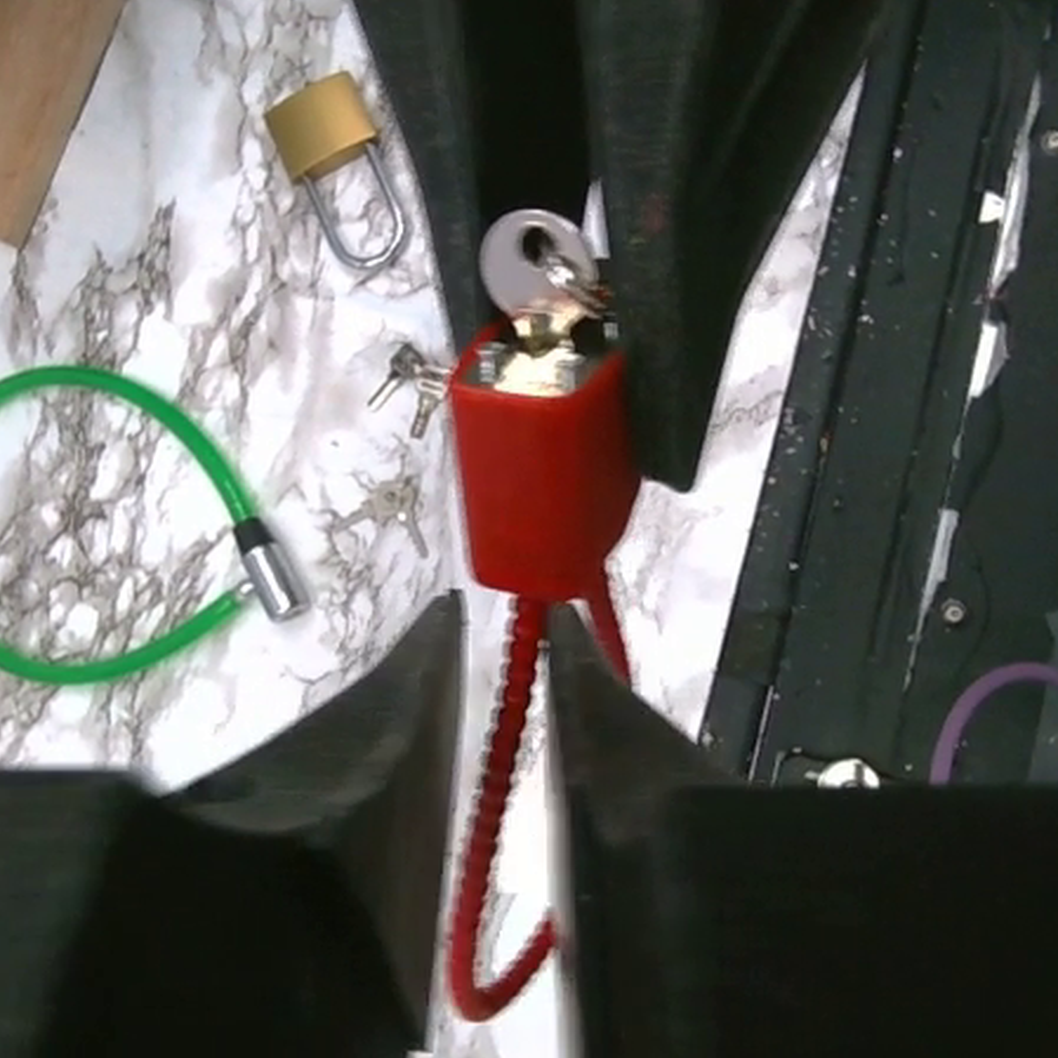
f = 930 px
Q: Tell me the width of the brass padlock in the real world. Answer in a sentence.
A: The brass padlock measures 1.9 in across.
Q: How far does the camera sit from the brass padlock? Answer in a sentence.
A: The brass padlock has a depth from the camera of 20.4 in.
Q: What would a ruler say the brass padlock is, lengthwise? Answer in a sentence.
A: The length of the brass padlock is about 4.4 in.
